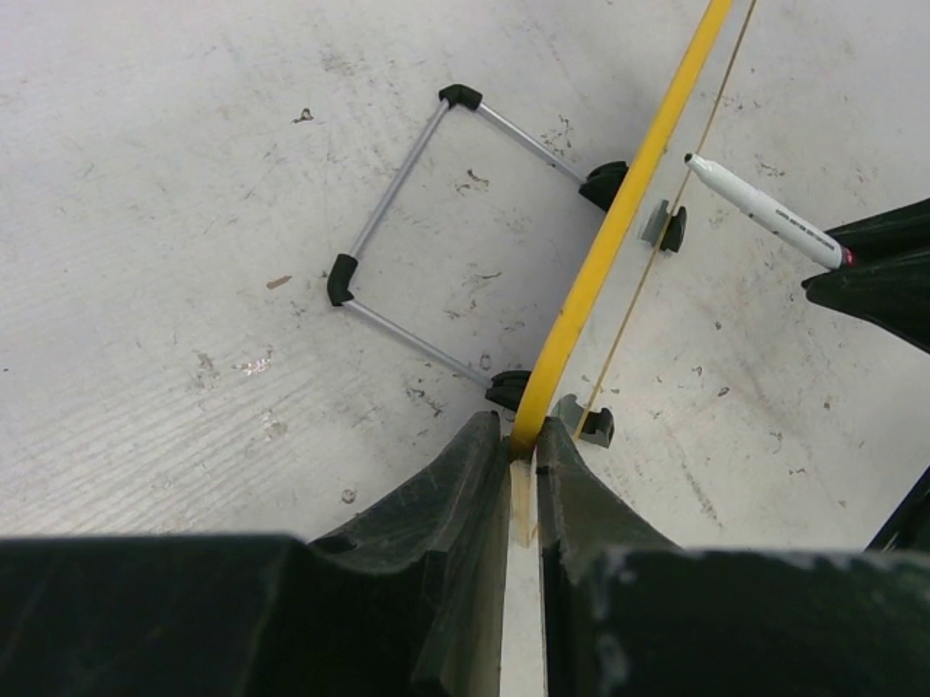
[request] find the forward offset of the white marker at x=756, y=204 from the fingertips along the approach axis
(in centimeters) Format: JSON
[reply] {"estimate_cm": 9.8}
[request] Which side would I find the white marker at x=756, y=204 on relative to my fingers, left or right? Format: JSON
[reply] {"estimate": "right"}
